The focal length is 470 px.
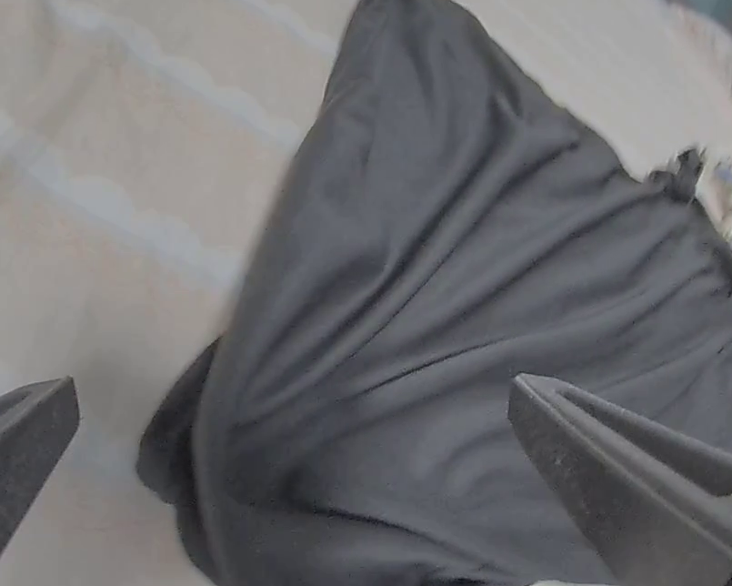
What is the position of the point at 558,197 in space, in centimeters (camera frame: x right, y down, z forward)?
(13.9, -6.2, 32.7)

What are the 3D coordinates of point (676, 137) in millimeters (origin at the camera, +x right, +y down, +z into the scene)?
(454, -192, 601)

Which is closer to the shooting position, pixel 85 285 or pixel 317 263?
pixel 85 285

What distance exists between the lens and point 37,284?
137 mm

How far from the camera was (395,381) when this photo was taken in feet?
0.671

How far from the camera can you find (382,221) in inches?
8.84

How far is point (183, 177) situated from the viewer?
0.177 m

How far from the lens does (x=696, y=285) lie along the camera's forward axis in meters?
0.438

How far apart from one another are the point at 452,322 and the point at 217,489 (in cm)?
13.2

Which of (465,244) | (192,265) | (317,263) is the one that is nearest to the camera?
(192,265)

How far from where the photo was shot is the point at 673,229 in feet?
1.438

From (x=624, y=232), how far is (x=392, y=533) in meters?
0.311

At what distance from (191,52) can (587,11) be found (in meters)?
0.634

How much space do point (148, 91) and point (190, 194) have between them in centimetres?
5.2

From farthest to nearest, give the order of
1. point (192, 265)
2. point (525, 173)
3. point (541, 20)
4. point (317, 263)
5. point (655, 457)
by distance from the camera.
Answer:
1. point (541, 20)
2. point (525, 173)
3. point (317, 263)
4. point (192, 265)
5. point (655, 457)

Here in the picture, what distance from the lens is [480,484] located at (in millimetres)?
218

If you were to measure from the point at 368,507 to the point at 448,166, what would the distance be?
0.601 feet

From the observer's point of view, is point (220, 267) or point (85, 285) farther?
point (220, 267)

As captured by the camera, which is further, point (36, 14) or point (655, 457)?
point (36, 14)

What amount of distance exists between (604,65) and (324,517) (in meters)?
0.591

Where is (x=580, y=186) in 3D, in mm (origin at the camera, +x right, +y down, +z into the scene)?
(167, -75, 350)

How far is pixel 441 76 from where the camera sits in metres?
0.288

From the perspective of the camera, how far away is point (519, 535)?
226 millimetres
